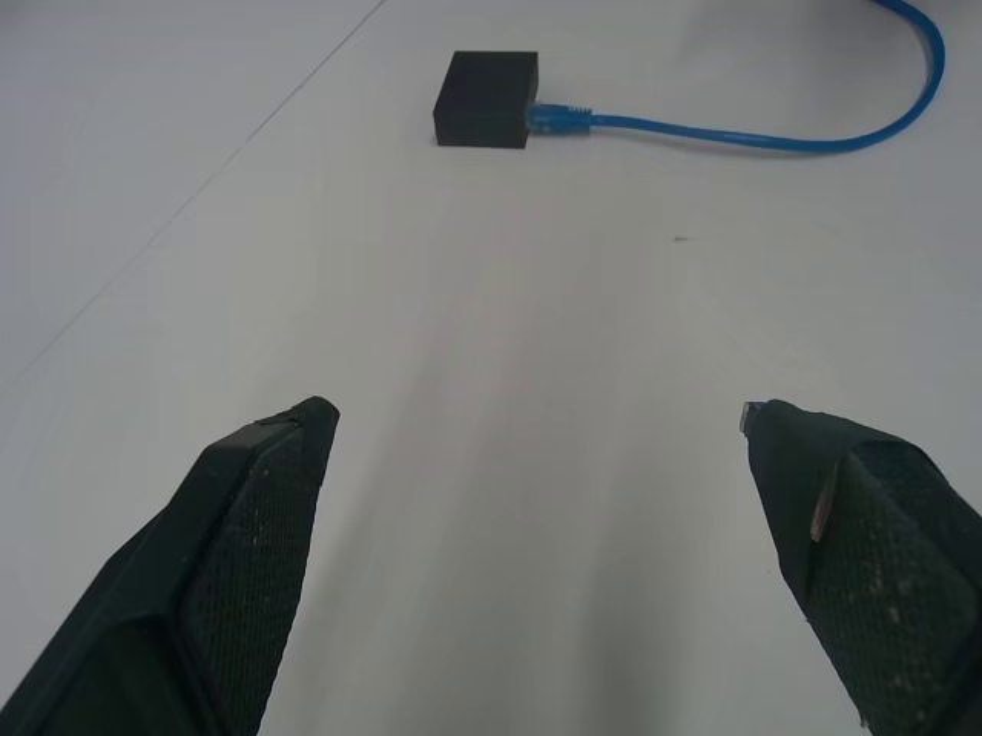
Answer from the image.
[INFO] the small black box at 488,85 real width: 4.3cm
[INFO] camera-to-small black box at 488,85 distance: 27.5cm
